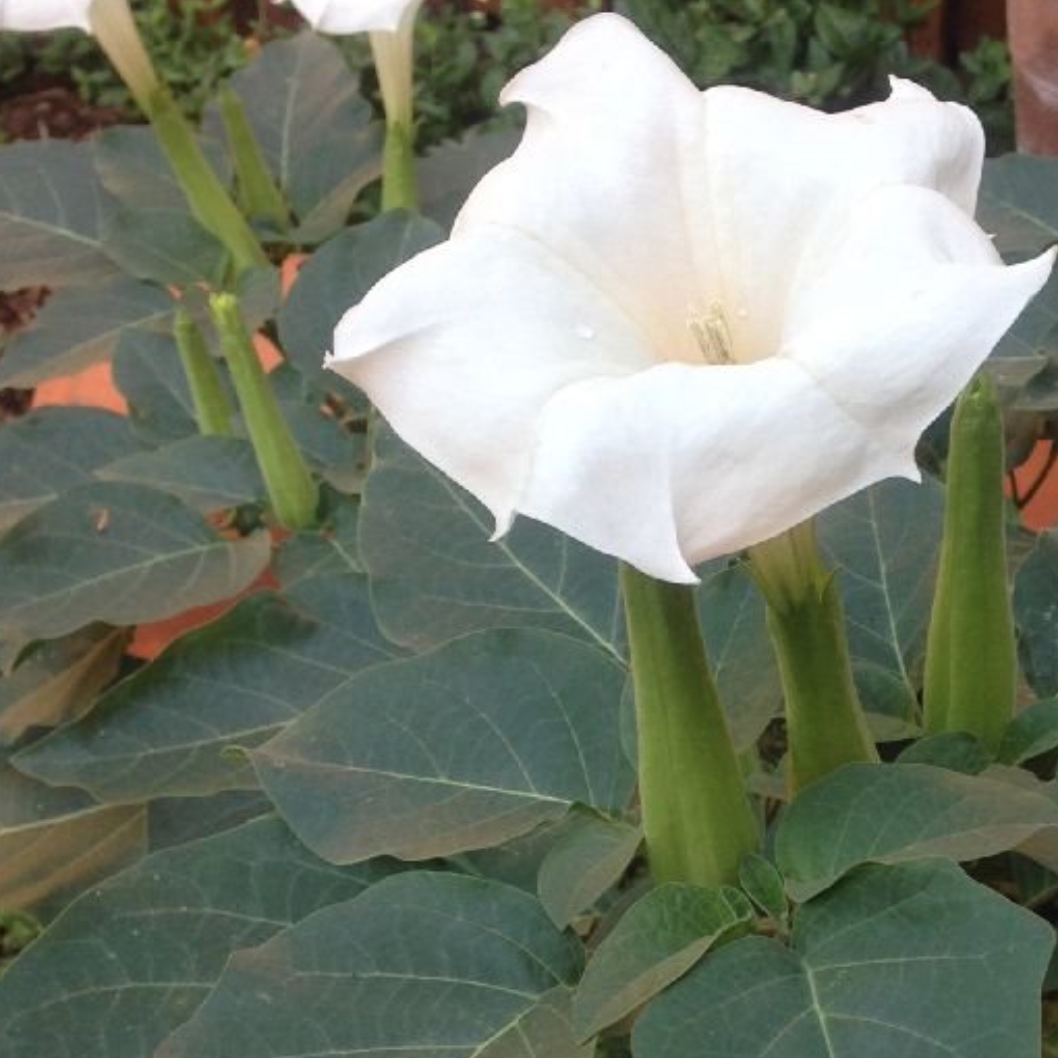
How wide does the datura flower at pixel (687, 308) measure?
14.1 cm.
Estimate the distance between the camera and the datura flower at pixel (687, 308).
67.4 cm.
